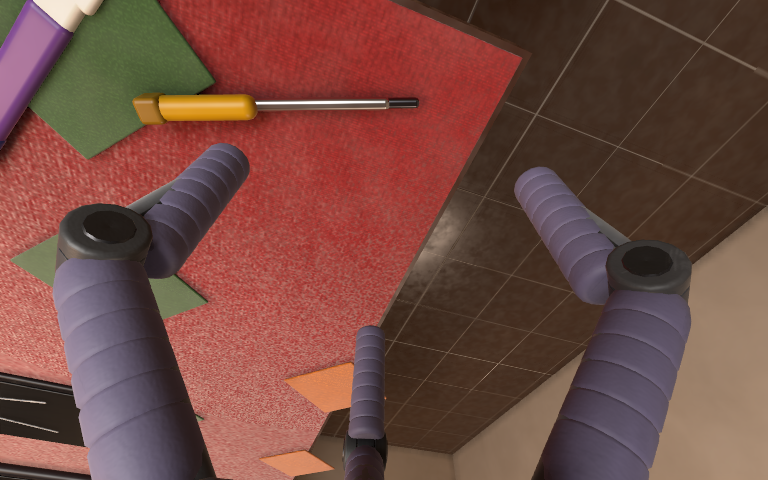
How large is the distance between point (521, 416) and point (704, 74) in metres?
1.889

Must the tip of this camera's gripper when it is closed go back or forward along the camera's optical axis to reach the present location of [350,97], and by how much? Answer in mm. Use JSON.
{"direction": "forward", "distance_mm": 143}

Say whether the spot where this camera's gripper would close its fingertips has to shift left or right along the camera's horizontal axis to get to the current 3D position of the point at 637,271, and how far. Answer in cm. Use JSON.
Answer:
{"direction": "right", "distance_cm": 5.2}

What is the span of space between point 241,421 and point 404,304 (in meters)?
0.949

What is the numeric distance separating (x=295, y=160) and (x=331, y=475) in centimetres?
257.3

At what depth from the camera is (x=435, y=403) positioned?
6.947 feet

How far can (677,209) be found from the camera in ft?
3.933

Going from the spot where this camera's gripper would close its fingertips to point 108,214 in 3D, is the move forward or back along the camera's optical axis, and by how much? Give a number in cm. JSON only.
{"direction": "back", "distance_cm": 6.5}

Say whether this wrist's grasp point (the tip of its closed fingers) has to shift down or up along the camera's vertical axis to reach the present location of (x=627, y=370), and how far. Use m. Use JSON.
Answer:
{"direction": "down", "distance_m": 0.022}

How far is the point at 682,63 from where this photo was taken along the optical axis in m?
0.907

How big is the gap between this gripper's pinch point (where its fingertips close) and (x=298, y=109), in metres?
0.192

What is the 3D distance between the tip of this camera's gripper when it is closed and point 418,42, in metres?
0.194

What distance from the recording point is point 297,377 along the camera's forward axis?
54.6 centimetres

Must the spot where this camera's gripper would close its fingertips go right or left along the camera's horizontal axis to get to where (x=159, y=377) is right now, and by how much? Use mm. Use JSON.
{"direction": "left", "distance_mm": 34}

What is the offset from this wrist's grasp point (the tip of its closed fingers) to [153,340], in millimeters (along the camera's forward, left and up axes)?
(-73, 37, -17)

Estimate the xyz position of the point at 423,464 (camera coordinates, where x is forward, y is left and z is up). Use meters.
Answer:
(2.514, -0.294, -1.671)

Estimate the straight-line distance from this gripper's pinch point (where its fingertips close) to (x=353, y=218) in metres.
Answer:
0.227

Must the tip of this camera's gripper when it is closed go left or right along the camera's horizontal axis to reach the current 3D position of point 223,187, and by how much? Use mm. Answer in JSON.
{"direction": "left", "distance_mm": 42}

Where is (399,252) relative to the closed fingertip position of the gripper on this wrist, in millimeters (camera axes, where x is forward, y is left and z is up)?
(253, -20, -14)

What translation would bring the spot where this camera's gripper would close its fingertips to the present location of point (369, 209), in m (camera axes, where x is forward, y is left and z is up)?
(0.217, 0.013, 0.031)
